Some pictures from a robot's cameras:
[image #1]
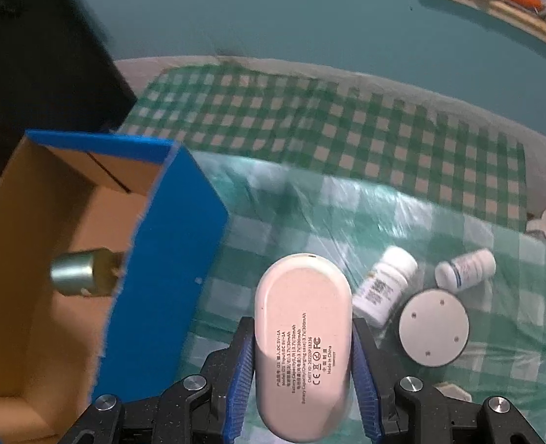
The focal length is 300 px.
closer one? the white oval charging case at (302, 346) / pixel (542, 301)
white oval charging case at (302, 346)
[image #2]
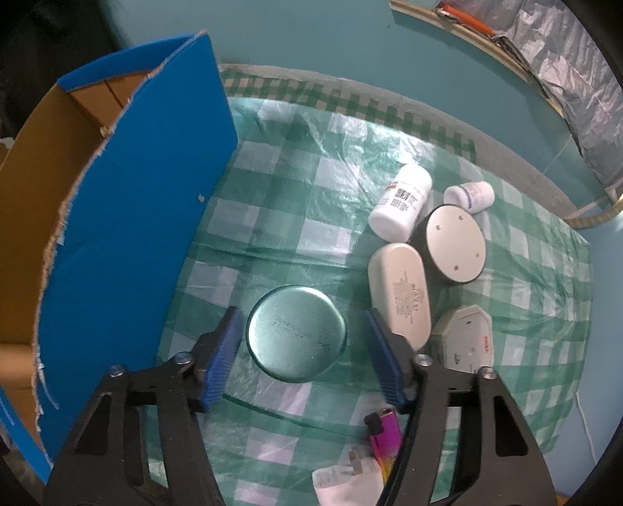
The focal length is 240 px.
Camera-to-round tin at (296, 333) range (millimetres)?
95
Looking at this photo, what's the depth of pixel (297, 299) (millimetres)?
99
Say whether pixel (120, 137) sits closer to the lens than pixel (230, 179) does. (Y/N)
Y.
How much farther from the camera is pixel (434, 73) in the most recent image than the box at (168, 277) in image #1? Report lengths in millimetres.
264
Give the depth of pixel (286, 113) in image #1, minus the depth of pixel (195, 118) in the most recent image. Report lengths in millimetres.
620
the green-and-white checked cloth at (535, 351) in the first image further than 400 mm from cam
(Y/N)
N.
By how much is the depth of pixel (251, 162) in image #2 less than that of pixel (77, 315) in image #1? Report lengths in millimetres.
75
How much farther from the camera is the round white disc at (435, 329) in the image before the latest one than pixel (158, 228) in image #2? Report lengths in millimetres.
65
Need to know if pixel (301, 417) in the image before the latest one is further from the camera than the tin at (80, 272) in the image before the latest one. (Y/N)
N.
